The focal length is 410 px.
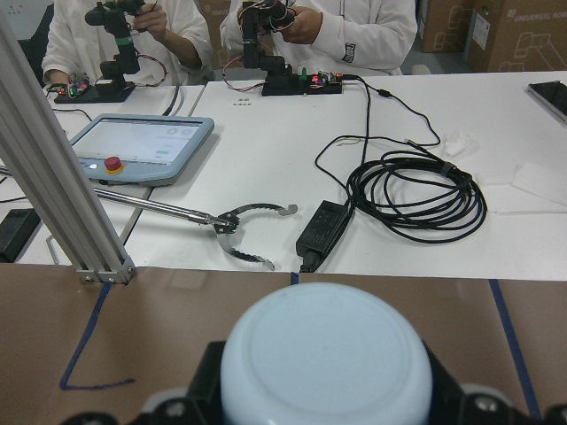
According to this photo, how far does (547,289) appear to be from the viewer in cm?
47.2

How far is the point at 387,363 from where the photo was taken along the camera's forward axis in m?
0.114

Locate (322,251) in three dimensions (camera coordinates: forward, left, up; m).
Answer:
(0.606, -0.050, -0.062)

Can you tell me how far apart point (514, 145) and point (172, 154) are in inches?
26.26

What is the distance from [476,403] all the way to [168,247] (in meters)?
0.617

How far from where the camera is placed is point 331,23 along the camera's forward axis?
1177 mm

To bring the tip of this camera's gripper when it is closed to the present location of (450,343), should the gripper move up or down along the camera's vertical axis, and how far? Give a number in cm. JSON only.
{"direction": "down", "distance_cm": 8.3}

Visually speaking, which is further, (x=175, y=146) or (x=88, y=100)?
(x=88, y=100)

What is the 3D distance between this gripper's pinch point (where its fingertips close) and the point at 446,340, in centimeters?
33.3

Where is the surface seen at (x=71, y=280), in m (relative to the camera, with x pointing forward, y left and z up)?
(0.540, 0.286, -0.093)

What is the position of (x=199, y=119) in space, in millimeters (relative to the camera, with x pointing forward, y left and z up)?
(888, 192, 197)

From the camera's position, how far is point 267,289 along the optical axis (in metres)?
0.506

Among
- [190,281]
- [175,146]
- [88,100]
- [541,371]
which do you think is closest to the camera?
[541,371]

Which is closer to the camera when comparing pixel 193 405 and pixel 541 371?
pixel 193 405

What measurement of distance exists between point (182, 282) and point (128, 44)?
2.329ft

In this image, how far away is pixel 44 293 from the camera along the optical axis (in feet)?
1.736

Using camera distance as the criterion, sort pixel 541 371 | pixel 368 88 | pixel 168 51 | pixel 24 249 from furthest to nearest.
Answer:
pixel 168 51 → pixel 368 88 → pixel 24 249 → pixel 541 371

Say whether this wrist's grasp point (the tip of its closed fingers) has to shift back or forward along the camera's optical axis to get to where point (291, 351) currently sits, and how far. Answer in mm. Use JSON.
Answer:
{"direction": "back", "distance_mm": 41}

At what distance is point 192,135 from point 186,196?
153 mm

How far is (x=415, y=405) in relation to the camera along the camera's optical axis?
0.106 meters

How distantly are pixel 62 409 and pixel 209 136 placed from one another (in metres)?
0.608

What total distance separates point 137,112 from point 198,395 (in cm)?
100.2

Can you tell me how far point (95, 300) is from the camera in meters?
0.513

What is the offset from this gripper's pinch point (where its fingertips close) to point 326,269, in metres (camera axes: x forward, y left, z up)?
(0.455, -0.046, -0.029)

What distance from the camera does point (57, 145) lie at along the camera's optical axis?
0.394 metres

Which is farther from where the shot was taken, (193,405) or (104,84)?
(104,84)

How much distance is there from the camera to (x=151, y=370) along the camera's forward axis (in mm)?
443
